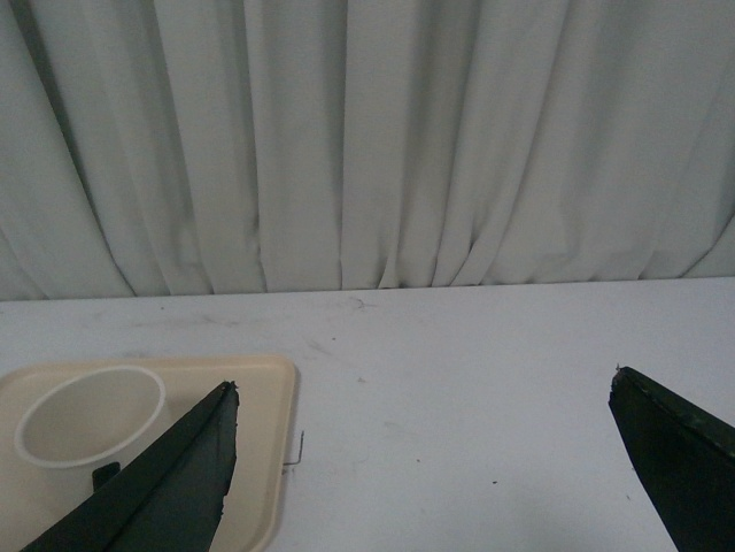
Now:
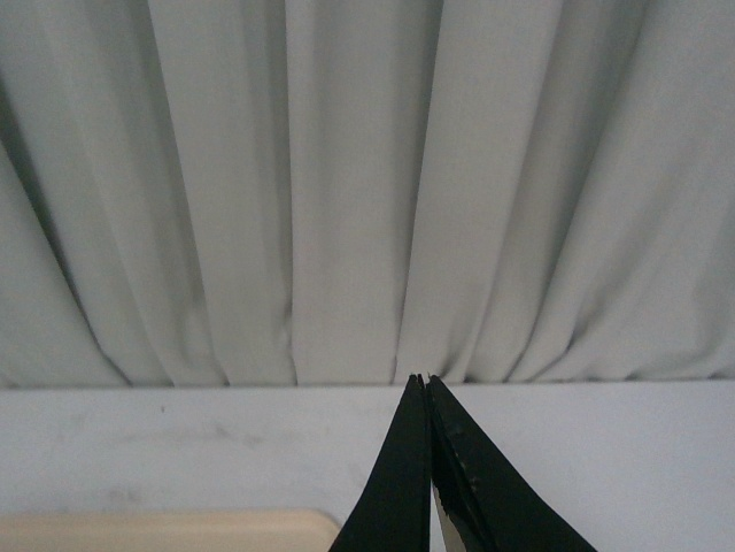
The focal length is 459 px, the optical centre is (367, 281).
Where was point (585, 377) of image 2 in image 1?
[492, 282]
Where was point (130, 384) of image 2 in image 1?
[135, 295]
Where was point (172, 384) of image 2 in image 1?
[169, 293]
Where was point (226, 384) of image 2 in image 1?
[211, 292]
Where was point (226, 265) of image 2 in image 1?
[209, 183]
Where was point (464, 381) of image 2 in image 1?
[399, 286]
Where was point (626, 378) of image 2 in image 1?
[525, 282]
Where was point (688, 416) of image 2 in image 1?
[562, 303]
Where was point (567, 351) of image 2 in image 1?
[469, 255]
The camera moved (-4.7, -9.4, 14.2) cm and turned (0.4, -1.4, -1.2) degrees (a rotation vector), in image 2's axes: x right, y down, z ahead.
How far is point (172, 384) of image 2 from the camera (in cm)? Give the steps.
Same point in image 1: (169, 293)
Lens distortion: small
Corrected for the turn = (169, 293) rotated by (-0.4, 1.4, 1.2) degrees = (182, 292)
Shift in y = 292 − 384 = -92 px
Pixels from centre = 292 − 281 = 11 px
Depth = (focal length × move down − pixels from centre × move ahead) / shift = (459 × (-9.4) − 11 × 14.2) / (-92) = (-4314.6 − 156.2) / (-92) = -4470.8 / (-92) = 48.6 cm
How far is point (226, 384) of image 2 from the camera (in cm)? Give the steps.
Same point in image 1: (211, 292)
Lens distortion: small
Corrected for the turn = (211, 292) rotated by (-0.4, 1.4, 1.2) degrees = (223, 292)
Shift in y = 292 − 384 = -92 px
Pixels from centre = 292 − 281 = 11 px
Depth = (focal length × move down − pixels from centre × move ahead) / shift = (459 × (-9.4) − 11 × 14.2) / (-92) = (-4314.6 − 156.2) / (-92) = -4470.8 / (-92) = 48.6 cm
